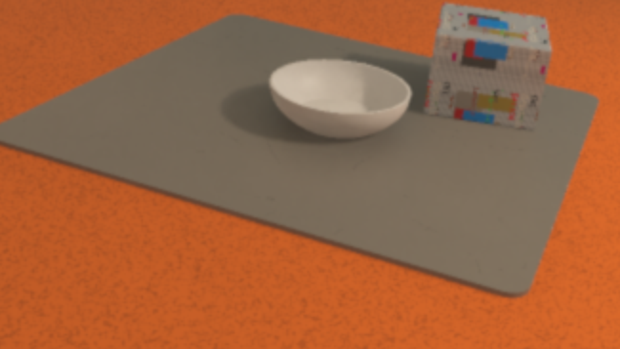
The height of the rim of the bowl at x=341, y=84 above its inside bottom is 0.8 inches.
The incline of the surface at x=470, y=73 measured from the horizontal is 90°.
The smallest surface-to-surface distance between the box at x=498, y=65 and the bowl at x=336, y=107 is 0.6 inches.
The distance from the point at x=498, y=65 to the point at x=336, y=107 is 3.9 inches.
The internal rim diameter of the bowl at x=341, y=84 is 3.1 inches.
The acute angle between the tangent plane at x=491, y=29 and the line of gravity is 90°.
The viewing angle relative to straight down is 62°.
